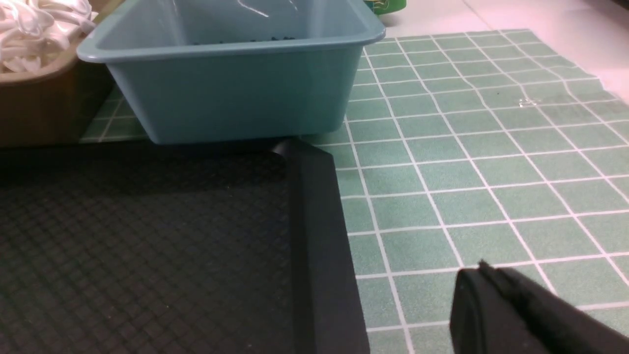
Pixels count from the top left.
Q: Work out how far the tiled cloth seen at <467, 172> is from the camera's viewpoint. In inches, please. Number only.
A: 14.8
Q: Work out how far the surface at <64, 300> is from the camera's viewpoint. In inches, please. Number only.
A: 10.8
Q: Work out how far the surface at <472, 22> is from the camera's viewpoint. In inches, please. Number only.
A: 26.1
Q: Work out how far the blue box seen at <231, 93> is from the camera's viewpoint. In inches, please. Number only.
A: 13.9
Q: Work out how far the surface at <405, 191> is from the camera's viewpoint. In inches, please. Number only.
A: 14.1
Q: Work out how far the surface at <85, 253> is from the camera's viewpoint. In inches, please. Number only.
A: 12.0
